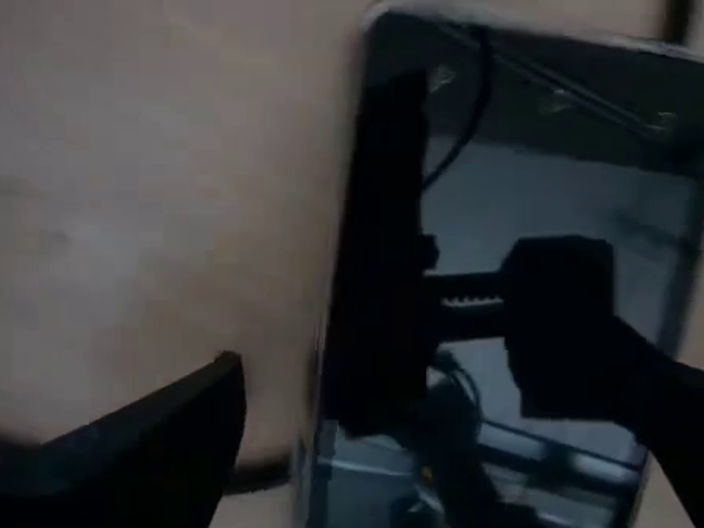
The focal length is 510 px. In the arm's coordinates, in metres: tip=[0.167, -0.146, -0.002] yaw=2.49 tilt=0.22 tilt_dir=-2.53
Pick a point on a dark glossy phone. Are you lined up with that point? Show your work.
Dark glossy phone: at (515, 267)
Spot straight below the gripper: (439, 369)
Error right in the picture ≈ 0.014 m
Error up in the picture ≈ 0.022 m
Picture right, in the arm's axes = (cos(yaw), sin(yaw)) = (cos(2.49), sin(2.49)) = (-0.795, 0.606)
Picture up, in the arm's axes = (-sin(yaw), cos(yaw)) = (-0.606, -0.795)
Move = error right * picture right + error up * picture up = 0.014 * (-0.795, 0.606) + 0.022 * (-0.606, -0.795) = (-0.024, -0.009) m
New position = tip + move = (0.167, -0.146) + (-0.024, -0.009) = (0.143, -0.155) m
Length of the move = sqrt((-0.024)^2 + (-0.009)^2) = 0.026 m
Lined up (within 0.02 m)? 0.026 >= 0.02, so no
